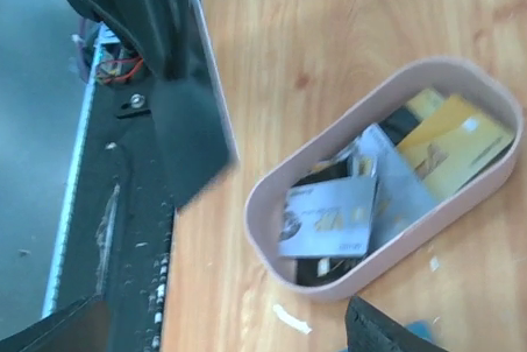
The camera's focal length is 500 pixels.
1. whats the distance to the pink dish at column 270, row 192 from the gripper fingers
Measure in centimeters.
Roughly 24.1 cm
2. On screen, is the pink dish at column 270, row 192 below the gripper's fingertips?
No
